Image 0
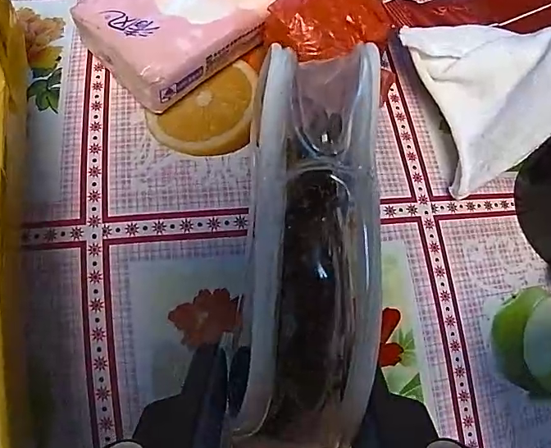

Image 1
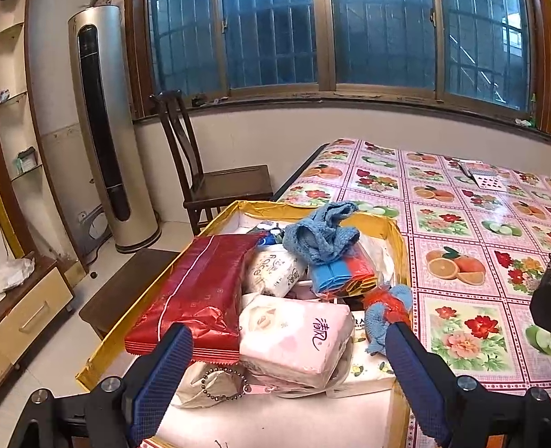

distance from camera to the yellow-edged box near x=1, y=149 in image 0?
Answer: approximately 120mm
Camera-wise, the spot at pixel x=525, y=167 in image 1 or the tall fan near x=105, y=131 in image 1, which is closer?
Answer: the spot at pixel x=525, y=167 in image 1
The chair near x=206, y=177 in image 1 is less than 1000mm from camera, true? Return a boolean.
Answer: false
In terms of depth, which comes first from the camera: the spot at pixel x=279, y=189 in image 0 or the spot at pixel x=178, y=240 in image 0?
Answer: the spot at pixel x=279, y=189 in image 0
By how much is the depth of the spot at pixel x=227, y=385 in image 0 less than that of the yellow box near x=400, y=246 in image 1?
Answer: 187mm
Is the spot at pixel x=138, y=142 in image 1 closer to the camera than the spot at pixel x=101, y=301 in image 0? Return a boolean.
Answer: false
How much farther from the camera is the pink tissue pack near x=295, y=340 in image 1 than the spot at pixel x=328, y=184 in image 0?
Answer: 62mm
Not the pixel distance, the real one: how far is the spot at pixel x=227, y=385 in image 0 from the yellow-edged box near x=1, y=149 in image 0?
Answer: approximately 84mm
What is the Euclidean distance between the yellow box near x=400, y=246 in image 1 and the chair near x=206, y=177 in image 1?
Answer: approximately 1375mm
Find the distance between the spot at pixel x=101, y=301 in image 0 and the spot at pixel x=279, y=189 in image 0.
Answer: approximately 90mm
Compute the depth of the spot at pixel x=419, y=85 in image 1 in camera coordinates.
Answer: approximately 1318mm
